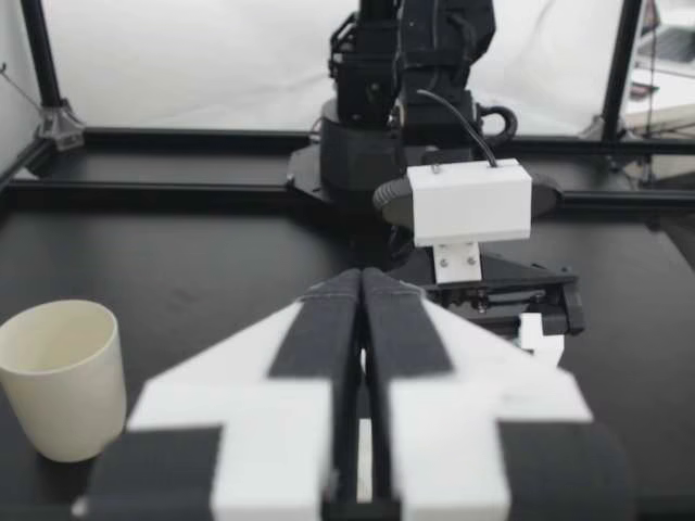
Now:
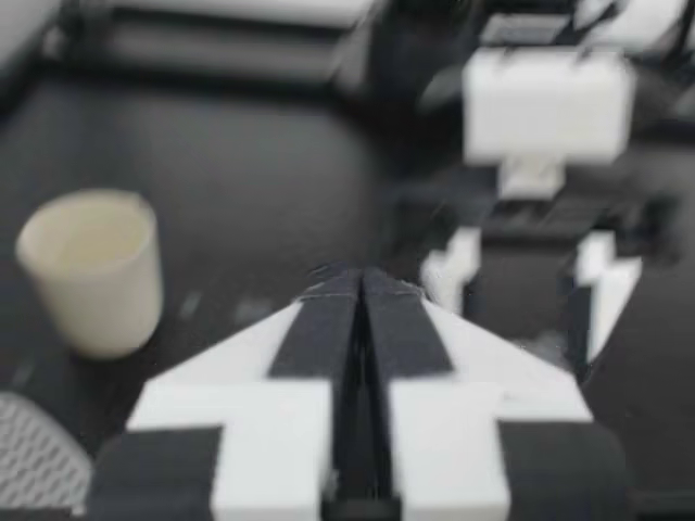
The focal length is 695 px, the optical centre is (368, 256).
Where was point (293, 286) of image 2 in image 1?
hidden
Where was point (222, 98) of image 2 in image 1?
[186, 213]
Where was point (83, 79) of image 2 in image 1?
[53, 207]
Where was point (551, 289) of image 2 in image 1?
hidden
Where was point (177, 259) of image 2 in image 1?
[146, 360]
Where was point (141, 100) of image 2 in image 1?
[109, 221]
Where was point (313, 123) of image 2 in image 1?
[273, 228]
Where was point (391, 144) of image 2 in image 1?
[348, 241]
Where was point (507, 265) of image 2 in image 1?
hidden
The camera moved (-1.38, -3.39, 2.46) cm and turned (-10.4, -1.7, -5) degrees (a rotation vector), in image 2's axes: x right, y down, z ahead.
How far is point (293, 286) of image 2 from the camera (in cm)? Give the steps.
Same point in image 1: hidden, so can't triangulate
Depth ≈ 49.8 cm
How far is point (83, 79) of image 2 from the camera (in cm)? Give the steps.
Same point in image 1: (53, 207)
Lens distortion: small
With the camera's turn undone = (53, 207) rotated by (10.4, 1.7, 5) degrees = (79, 51)
Disparity in y = 51 - 79 = -28 px
Pixels from centre = 51 - 256 = -205 px
Depth = (focal length * move down - pixels from centre * move ahead) / disparity = (695 * (-3.39) - (-205) * 2.46) / (-28) = (-2356.05 - (-504.3)) / (-28) = -1851.75 / (-28) = 66.1 cm
